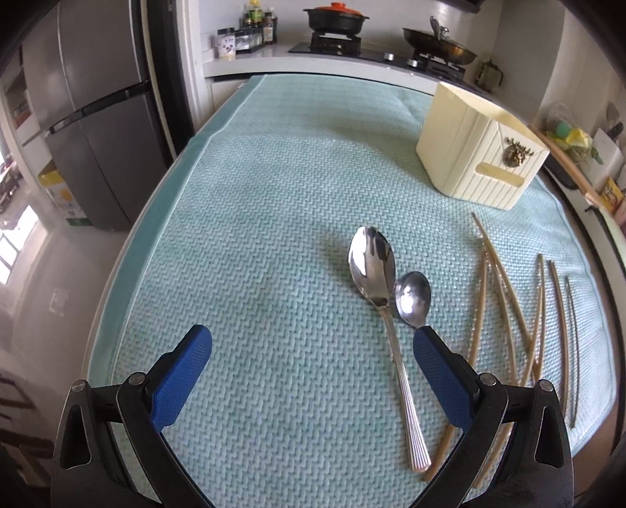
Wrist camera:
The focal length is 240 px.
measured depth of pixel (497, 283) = 0.201 meters.
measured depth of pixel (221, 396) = 0.143 meters.
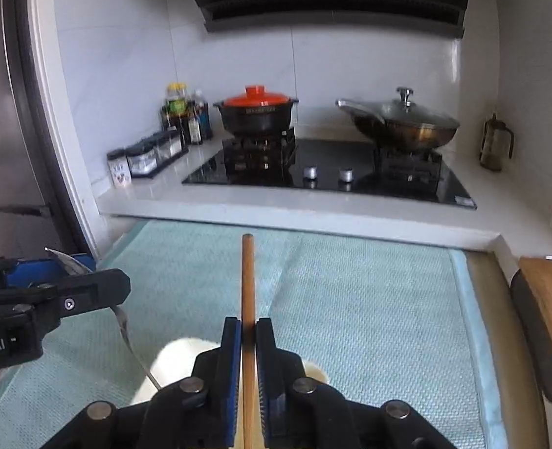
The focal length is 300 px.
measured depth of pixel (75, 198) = 0.692 meters.
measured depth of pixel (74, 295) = 0.113 meters.
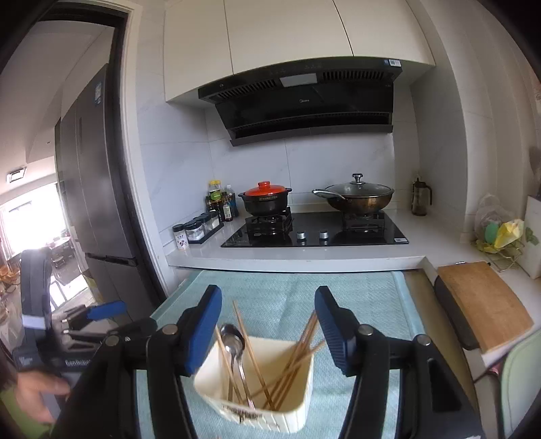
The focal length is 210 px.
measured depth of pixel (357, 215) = 0.828 meters.
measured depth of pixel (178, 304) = 0.620 meters.
